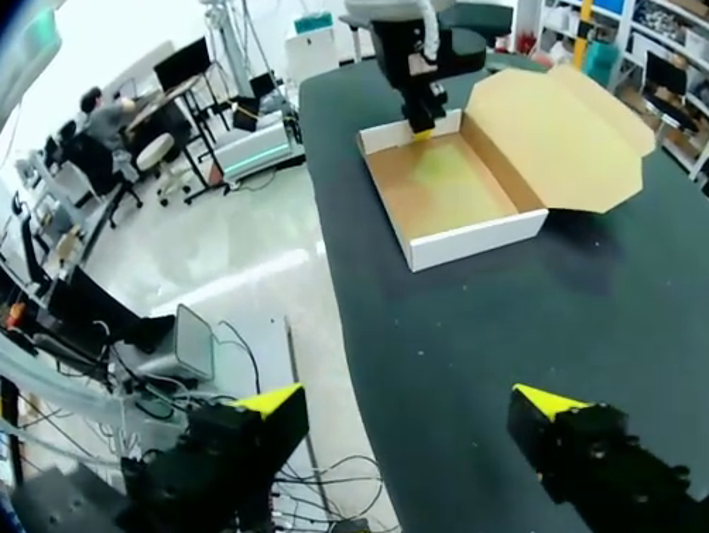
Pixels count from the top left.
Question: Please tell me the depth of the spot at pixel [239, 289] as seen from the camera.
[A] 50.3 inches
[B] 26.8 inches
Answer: A

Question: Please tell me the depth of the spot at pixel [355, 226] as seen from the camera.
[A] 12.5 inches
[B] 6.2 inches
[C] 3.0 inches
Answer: A

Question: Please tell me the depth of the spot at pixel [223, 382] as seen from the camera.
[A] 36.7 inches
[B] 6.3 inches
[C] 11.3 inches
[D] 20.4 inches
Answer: A

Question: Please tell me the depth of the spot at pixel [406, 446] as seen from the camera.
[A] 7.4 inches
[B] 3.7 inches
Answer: A

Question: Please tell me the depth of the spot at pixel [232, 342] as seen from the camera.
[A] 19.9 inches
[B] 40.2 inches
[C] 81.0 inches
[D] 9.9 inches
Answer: B

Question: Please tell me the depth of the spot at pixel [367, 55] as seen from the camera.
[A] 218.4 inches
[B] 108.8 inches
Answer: B

